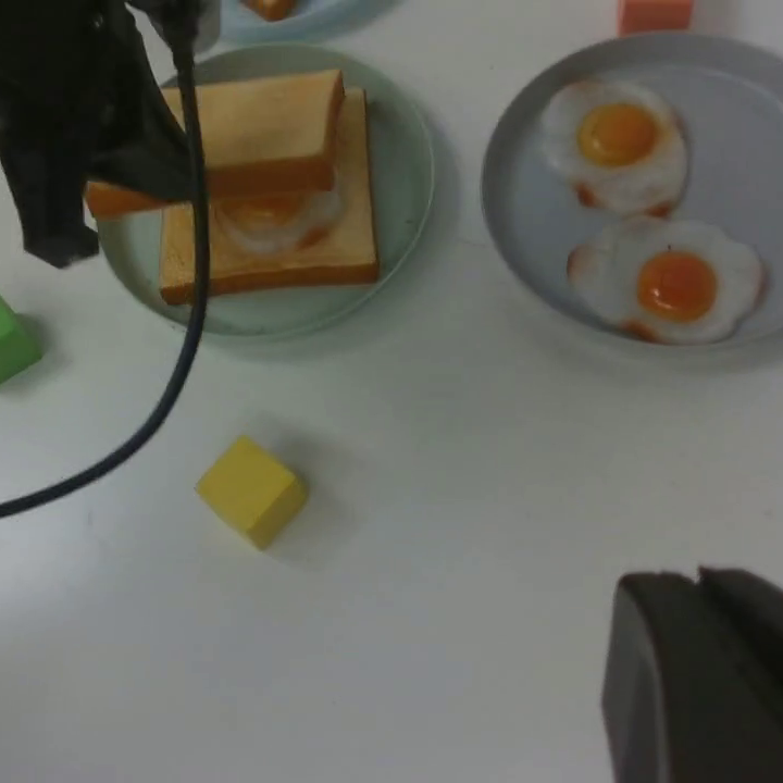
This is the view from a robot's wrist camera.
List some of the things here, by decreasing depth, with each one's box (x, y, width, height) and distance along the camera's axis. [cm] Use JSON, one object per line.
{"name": "light green plate", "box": [98, 45, 337, 294], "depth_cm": 54.4}
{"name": "fried egg", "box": [213, 179, 132, 77], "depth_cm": 51.9}
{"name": "fried egg", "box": [542, 80, 146, 136], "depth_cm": 51.9}
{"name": "fried egg", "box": [567, 215, 199, 130], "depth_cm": 49.0}
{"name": "yellow cube", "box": [197, 437, 110, 112], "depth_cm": 45.1}

